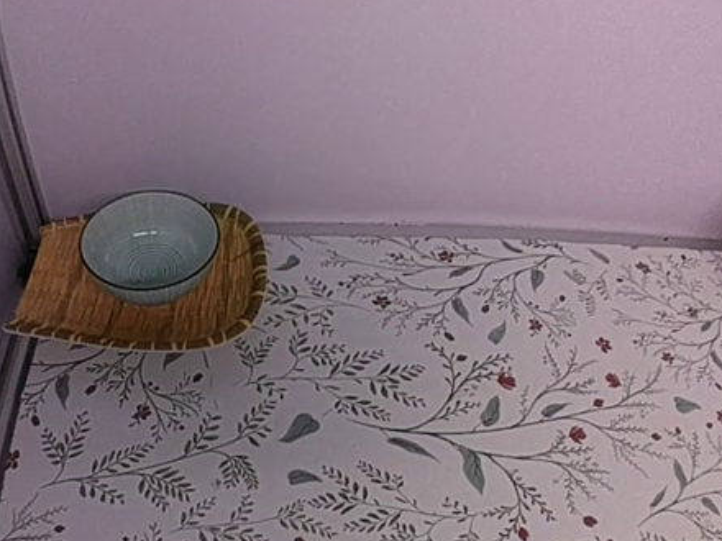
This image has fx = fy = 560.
Could you estimate how far the point at (95, 287) is from the camera?
Answer: 43.5 cm
What's the camera depth reading for the point at (171, 187)?
Answer: 51.5 cm
How much more distant from the viewpoint is the point at (717, 379) than the point at (238, 15)?
Answer: 6.8 cm
Give me the depth of the point at (112, 171).
Answer: 49.2 cm
What's the range from the camera to the point at (146, 258)?
Answer: 44.9 cm
distance the point at (95, 287) and the point at (146, 258)
Answer: 5.1 cm
Where along the depth axis is the point at (676, 10), counting from the camera?
Answer: 43.2 cm
So how far is the point at (238, 15) from the point at (676, 10)?
Answer: 39.5 cm
